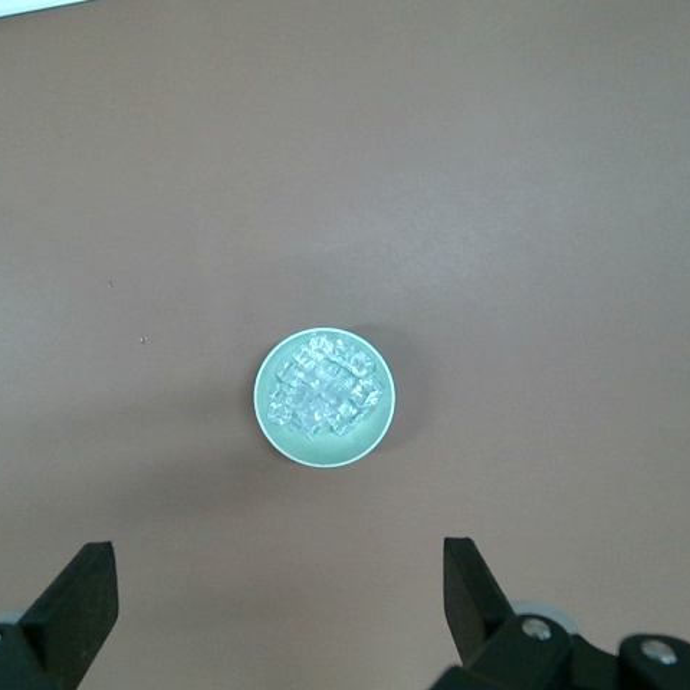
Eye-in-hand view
In the camera's frame, what displacement brings the bowl near x=279, y=434 to where the cubes near x=324, y=388 is? Give left/right, up/down and forward/back. Roughly is fine.

Right 4 centimetres; up 4 centimetres; forward 1 centimetre

Is the bowl near x=279, y=434 skinnier than 20 centimetres? (yes/no)

Yes

